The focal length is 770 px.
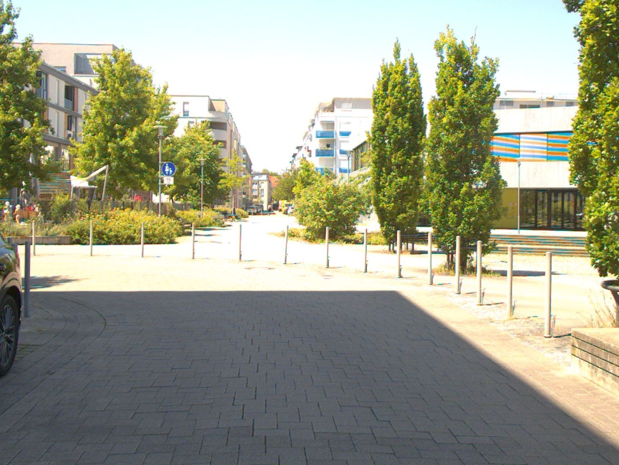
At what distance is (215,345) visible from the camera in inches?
332

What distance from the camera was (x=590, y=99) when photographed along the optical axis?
9.07 meters

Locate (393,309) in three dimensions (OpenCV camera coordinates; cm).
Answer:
(125, 110, 1148)

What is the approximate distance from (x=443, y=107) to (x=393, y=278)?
4.24 meters

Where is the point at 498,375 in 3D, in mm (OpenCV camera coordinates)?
(1766, 1275, 7189)

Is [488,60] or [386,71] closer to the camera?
[488,60]

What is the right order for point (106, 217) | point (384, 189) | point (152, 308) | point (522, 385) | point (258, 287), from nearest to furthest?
point (522, 385), point (152, 308), point (258, 287), point (384, 189), point (106, 217)

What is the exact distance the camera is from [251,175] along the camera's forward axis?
6963cm

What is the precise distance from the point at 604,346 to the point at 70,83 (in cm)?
7576

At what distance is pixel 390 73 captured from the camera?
26.5 metres

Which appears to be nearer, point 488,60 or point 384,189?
point 488,60

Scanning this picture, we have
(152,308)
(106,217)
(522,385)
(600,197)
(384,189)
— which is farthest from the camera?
(106,217)

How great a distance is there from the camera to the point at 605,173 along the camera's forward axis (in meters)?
8.92

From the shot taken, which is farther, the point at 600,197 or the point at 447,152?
the point at 447,152

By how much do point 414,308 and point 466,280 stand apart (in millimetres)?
4512

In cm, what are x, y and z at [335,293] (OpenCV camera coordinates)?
(47, 103, 1367)

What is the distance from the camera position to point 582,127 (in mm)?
9174

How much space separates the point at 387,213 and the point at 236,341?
59.3ft

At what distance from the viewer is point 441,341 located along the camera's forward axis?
29.4 feet

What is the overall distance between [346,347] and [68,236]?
21894 millimetres

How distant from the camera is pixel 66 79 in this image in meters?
74.8

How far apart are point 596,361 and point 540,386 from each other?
0.71m

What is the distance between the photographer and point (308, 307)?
1159cm
